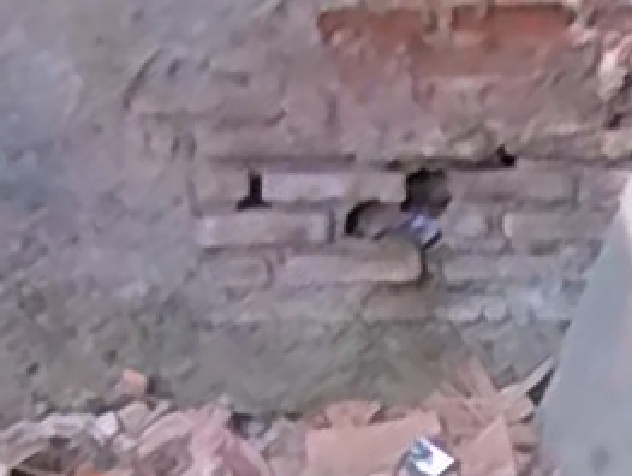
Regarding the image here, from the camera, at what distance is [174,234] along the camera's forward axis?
217.5 cm

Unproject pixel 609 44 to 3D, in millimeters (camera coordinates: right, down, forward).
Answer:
(414, -273, 2115)

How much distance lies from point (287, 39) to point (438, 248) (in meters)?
0.380

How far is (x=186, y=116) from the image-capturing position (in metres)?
2.147

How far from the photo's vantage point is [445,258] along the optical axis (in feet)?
7.243

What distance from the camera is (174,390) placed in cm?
217.7

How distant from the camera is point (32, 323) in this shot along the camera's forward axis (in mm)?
2199

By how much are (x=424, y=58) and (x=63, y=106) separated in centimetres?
51.6

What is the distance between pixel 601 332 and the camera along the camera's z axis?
6.567ft

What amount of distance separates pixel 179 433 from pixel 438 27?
68.0 centimetres

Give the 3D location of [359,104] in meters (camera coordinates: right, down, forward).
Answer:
(0.062, -0.190, 2.147)

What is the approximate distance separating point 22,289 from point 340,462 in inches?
21.00

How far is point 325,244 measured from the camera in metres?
2.211

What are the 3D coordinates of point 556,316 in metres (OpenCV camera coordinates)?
(0.346, 0.113, 2.148)

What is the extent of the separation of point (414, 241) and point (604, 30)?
411 millimetres

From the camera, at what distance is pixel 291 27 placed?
212.5 cm

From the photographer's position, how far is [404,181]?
7.202ft

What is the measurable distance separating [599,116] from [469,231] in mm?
252
